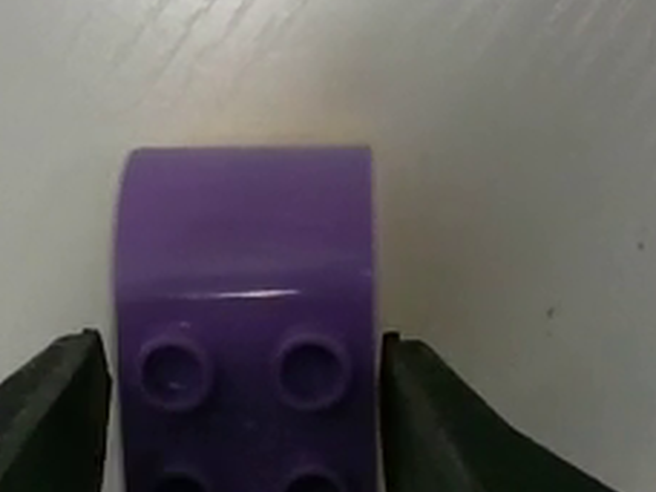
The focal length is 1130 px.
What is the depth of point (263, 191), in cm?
14.4
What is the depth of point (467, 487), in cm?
9.2
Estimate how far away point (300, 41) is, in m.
0.162
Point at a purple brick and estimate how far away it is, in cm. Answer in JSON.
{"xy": [243, 246], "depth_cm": 13.9}
